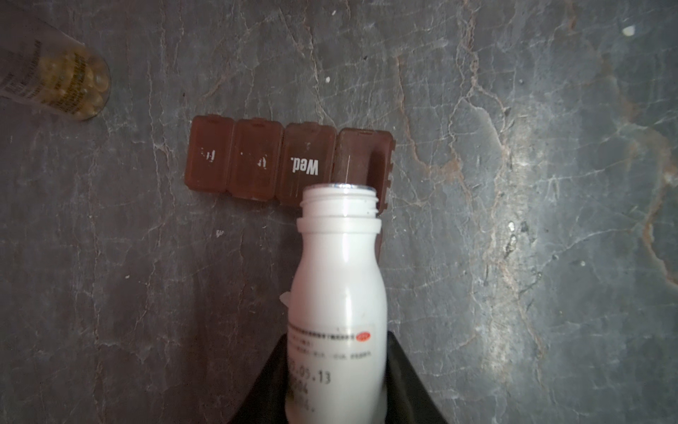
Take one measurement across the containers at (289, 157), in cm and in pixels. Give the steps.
Actual size ≈ 4.0 cm
Edge pixels: (285, 205), (293, 123)
Apparent size = √((293 - 285)² + (205 - 123)²) = 82 px
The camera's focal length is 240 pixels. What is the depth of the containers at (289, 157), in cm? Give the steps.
Distance from the camera = focal length · actual size / apparent size = 240 · 4.0 / 82 = 11.7 cm
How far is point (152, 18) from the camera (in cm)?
17.3
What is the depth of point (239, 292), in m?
0.15
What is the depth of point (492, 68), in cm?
12.6
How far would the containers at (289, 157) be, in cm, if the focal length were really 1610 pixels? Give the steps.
Distance from the camera = focal length · actual size / apparent size = 1610 · 4.0 / 82 = 78.5 cm
